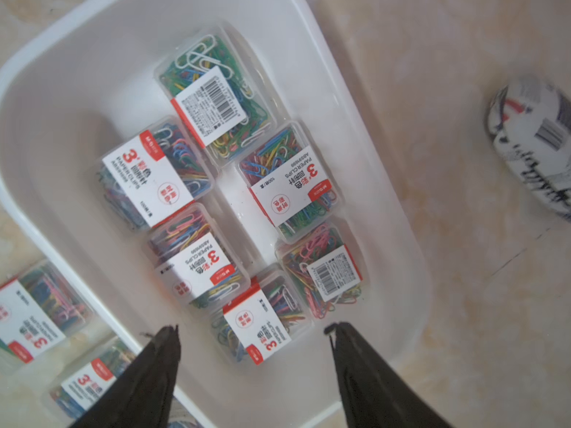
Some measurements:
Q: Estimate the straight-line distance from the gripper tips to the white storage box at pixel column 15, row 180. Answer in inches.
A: 5.2in
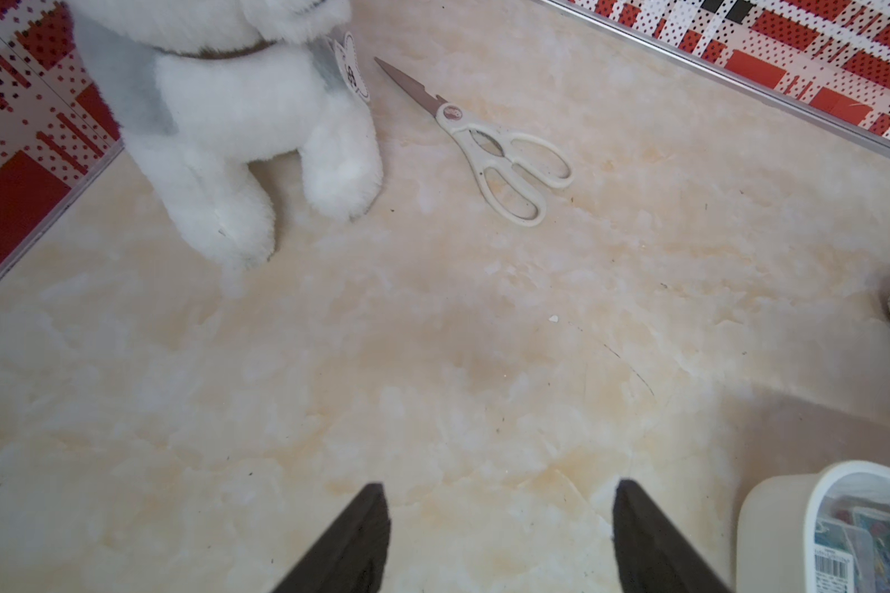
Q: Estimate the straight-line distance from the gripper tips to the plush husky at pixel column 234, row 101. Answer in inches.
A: 7.9in
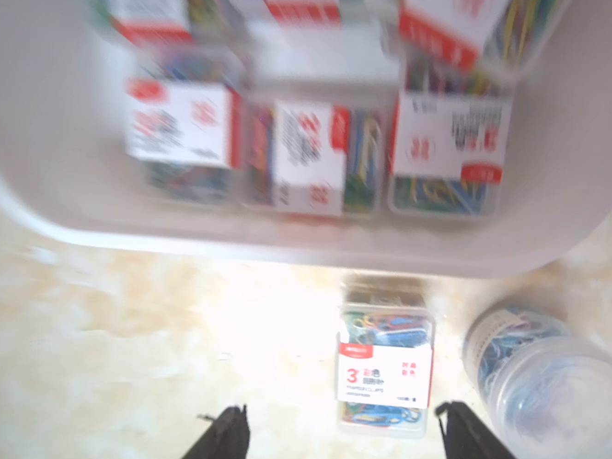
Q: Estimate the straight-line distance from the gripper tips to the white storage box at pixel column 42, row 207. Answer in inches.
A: 5.6in
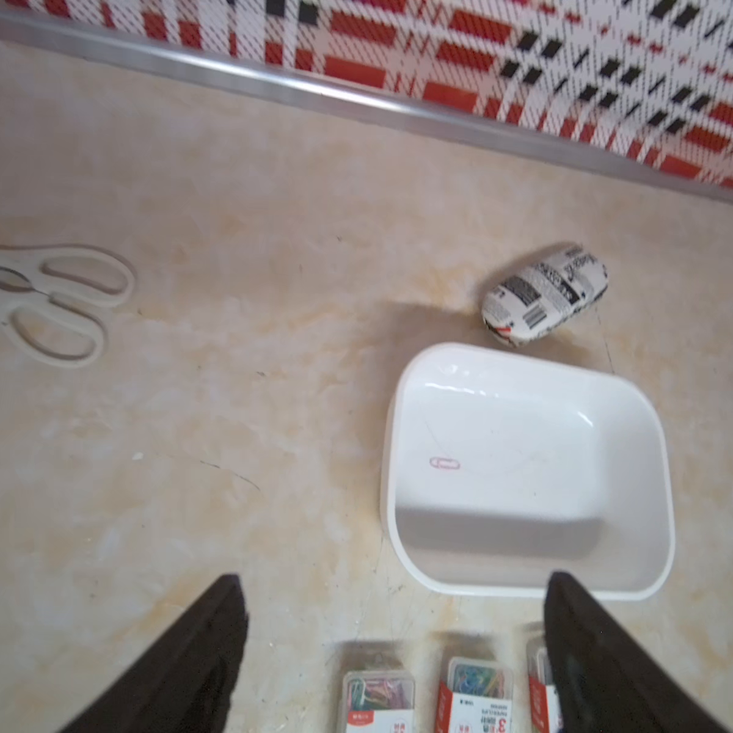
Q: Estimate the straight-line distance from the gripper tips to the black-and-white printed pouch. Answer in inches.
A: 13.8in
